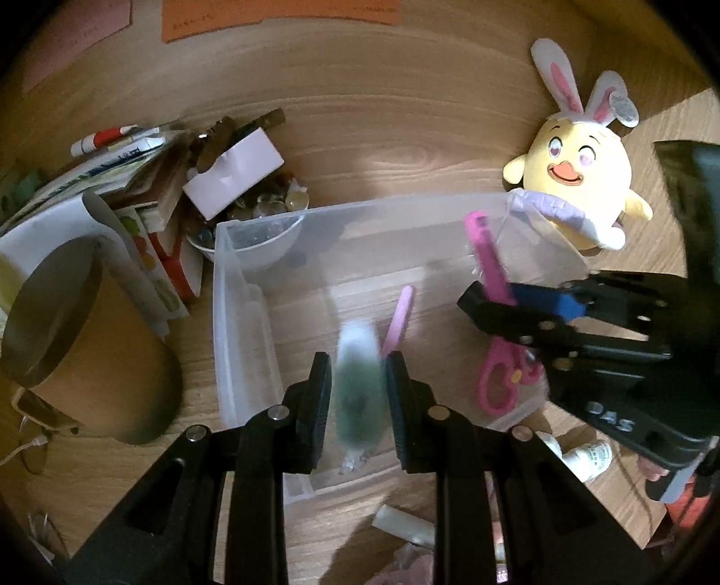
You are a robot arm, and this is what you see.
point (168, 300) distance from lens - 181 mm
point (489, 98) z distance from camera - 244 mm
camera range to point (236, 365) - 108 mm
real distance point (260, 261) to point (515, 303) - 170 mm
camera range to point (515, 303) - 139 mm
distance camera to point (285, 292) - 218 mm
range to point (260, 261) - 189 mm
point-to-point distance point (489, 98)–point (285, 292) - 316 mm
